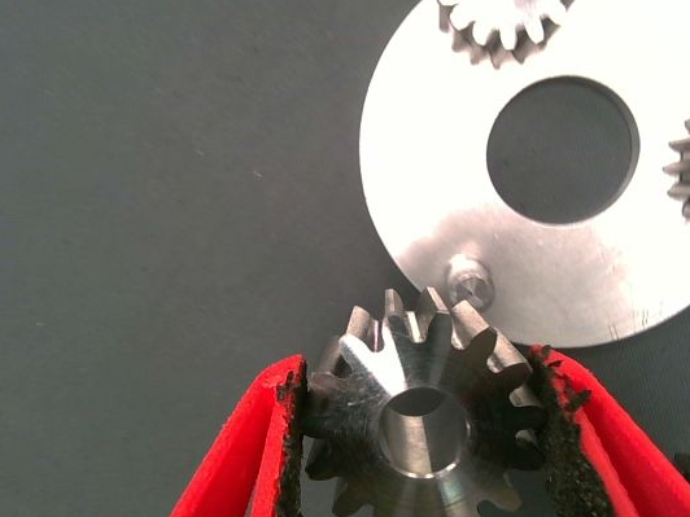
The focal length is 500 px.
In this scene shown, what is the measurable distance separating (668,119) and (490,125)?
0.188ft

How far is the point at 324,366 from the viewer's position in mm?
90

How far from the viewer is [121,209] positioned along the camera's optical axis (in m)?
0.200

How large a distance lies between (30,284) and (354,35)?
0.543ft

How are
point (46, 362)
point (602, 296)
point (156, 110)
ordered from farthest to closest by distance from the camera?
point (46, 362) → point (156, 110) → point (602, 296)

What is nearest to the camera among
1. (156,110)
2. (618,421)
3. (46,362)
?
(618,421)

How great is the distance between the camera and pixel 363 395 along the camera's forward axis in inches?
3.34

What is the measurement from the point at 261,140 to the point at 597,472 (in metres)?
0.154

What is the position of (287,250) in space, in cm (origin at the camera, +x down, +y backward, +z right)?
(-0.3, -19.0, -2.2)

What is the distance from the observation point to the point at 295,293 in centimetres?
19.2

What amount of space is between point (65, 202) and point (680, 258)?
0.230 meters

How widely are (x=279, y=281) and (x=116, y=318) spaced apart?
7.1 cm

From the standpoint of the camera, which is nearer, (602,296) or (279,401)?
(279,401)

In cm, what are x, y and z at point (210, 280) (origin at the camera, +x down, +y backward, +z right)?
(0.8, -19.8, -5.2)

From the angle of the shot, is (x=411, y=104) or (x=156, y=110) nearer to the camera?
(x=411, y=104)

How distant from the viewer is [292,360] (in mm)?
90

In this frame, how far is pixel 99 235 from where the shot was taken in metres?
0.204

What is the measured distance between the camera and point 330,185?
18.3cm

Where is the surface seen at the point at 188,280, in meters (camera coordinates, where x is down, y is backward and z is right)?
(0.008, -0.200, -0.061)

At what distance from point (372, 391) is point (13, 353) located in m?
0.200

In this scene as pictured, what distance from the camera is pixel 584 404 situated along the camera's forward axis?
7.6cm

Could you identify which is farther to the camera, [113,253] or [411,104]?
[113,253]

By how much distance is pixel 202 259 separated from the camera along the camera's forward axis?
19.7cm
